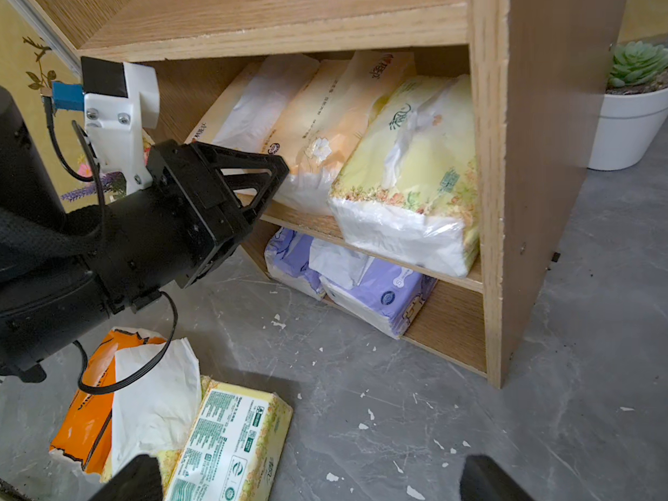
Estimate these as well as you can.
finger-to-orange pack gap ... 411mm
